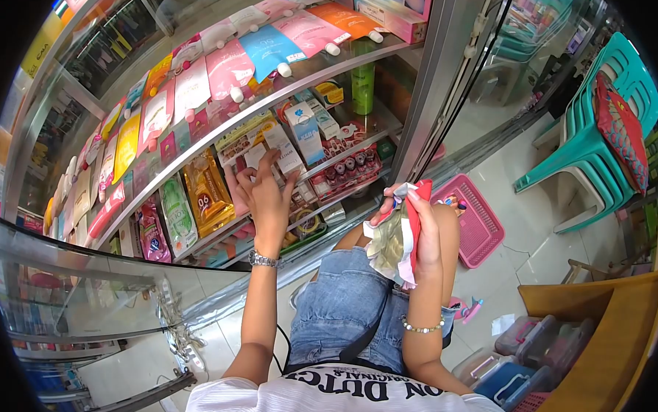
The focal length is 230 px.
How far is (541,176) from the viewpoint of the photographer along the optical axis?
569 mm

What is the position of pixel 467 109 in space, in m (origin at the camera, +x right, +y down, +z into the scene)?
(0.544, -0.386, 0.713)

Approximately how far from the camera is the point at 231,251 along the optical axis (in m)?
0.575

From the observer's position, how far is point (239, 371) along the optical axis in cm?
22.8

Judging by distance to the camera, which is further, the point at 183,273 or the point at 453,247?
the point at 183,273

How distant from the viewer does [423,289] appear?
0.283 metres

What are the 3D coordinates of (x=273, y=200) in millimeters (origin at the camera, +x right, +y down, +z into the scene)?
(-81, -9, 325)

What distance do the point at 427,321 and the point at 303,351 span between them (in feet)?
0.783

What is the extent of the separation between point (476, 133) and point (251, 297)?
0.984 m

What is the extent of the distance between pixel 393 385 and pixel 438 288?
14.8cm

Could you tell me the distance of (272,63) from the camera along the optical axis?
218 millimetres

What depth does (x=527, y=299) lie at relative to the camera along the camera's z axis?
1.980 ft

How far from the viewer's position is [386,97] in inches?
17.80

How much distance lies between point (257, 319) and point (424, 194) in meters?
0.316

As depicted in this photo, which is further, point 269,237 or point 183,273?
point 183,273

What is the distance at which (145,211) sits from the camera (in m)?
0.403

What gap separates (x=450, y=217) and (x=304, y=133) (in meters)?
0.281

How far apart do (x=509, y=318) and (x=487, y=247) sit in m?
0.352

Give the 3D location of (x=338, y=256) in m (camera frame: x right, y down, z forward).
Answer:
(0.022, 0.113, 0.499)

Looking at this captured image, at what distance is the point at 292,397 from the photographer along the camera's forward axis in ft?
0.526
